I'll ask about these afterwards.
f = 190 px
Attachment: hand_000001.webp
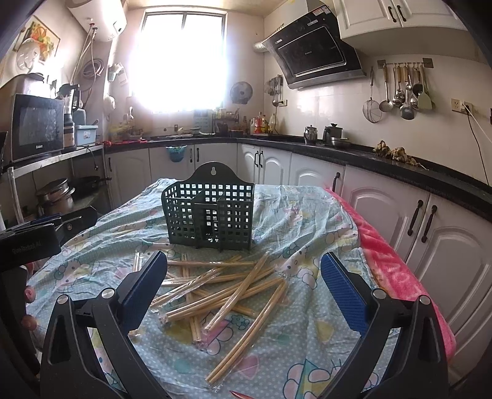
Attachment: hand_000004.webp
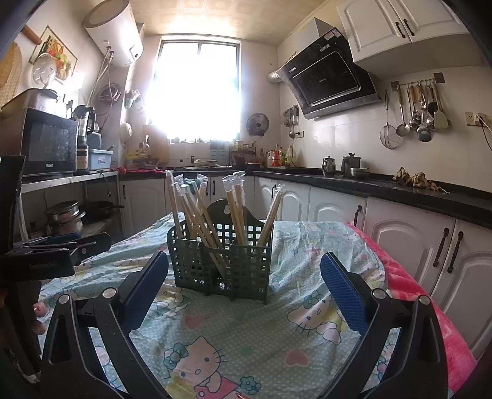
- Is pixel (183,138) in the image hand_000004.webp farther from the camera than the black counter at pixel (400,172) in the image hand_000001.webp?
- yes
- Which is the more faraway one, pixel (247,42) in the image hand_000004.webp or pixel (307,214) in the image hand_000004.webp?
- pixel (247,42) in the image hand_000004.webp
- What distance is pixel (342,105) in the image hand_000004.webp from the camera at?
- roughly 1208 mm
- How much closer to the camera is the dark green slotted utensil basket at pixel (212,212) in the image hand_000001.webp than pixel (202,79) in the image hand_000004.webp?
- 1657 mm
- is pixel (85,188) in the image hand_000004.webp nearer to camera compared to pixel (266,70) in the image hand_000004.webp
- yes
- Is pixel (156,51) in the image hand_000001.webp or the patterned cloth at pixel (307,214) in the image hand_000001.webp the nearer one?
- the patterned cloth at pixel (307,214) in the image hand_000001.webp
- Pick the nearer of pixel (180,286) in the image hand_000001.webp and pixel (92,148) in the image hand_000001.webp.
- pixel (180,286) in the image hand_000001.webp
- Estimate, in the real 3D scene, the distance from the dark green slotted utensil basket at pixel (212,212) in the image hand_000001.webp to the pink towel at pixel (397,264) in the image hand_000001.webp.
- roughly 410 mm
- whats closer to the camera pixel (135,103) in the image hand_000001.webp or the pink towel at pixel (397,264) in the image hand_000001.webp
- the pink towel at pixel (397,264) in the image hand_000001.webp
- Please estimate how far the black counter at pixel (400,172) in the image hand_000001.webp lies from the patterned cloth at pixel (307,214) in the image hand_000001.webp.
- roughly 359 mm
